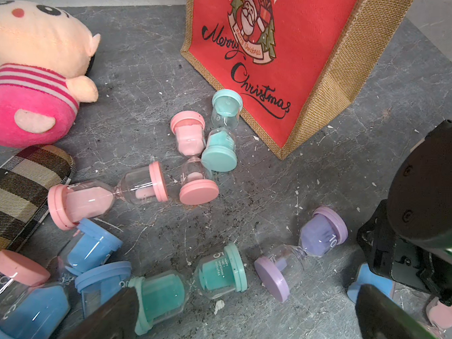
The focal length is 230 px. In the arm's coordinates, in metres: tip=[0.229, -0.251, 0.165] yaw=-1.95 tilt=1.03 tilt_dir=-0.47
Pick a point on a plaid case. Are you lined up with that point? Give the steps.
Plaid case: at (2, 212)
Where the gripper would land, going straight down: (223, 315)
Error right in the picture ≈ -0.209 m
Error up in the picture ≈ 0.075 m
Picture right, in the arm's axes = (cos(yaw), sin(yaw)) = (cos(-1.95), sin(-1.95)) = (-0.370, -0.929)
Picture up, in the arm's axes = (-sin(yaw), cos(yaw)) = (0.929, -0.370)
Move = error right × picture right + error up × picture up = -0.209 × (-0.370, -0.929) + 0.075 × (0.929, -0.370) = (0.147, 0.166) m
New position = tip + move = (0.229, -0.251) + (0.147, 0.166) = (0.376, -0.085) m
Length of the move = √(0.147² + 0.166²) = 0.222 m
Lined up (within 0.02 m)? 0.222 ≥ 0.02, so no
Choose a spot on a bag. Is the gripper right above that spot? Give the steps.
Bag: at (289, 43)
Where the gripper would land, going straight down: (223, 315)
Error right in the picture ≈ 0.051 m
Error up in the picture ≈ 0.238 m
Picture right, in the arm's axes = (cos(yaw), sin(yaw)) = (cos(-1.95), sin(-1.95)) = (-0.370, -0.929)
Picture up, in the arm's axes = (-sin(yaw), cos(yaw)) = (0.929, -0.370)
Move = error right × picture right + error up × picture up = 0.051 × (-0.370, -0.929) + 0.238 × (0.929, -0.370) = (0.202, -0.135) m
New position = tip + move = (0.229, -0.251) + (0.202, -0.135) = (0.431, -0.386) m
Length of the move = √(0.202² + (-0.135)²) = 0.243 m
Lined up (within 0.02 m)? 0.243 ≥ 0.02, so no
